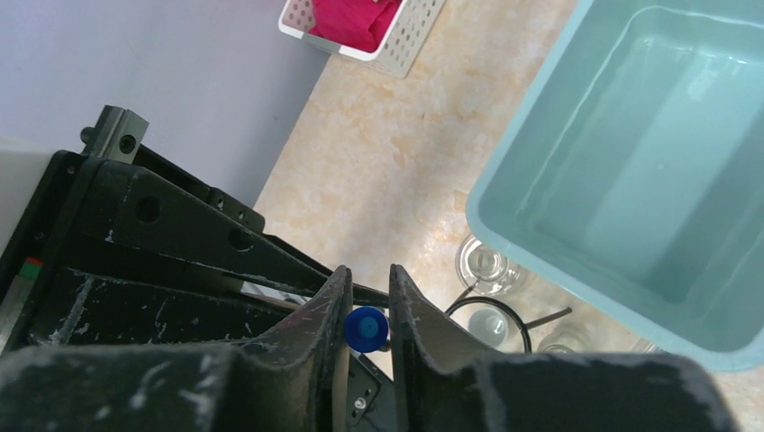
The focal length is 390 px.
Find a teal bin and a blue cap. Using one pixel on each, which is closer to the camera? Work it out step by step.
Teal bin: at (616, 202), depth ≈ 39.9 cm
Blue cap: at (367, 328), depth ≈ 11.7 cm
Comparison: 11.7 < 39.9
Answer: blue cap
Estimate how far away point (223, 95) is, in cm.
59.4
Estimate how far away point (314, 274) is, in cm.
15.0
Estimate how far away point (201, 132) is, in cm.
59.8
